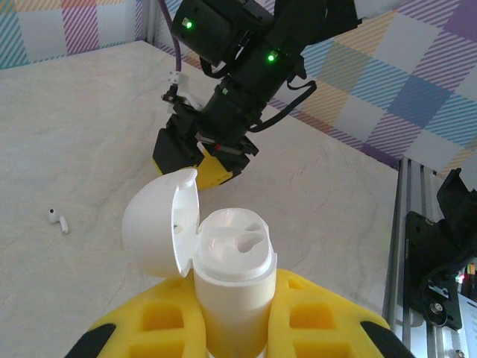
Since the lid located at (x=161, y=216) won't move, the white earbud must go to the right in the image to meet it.
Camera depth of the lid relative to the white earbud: closer.
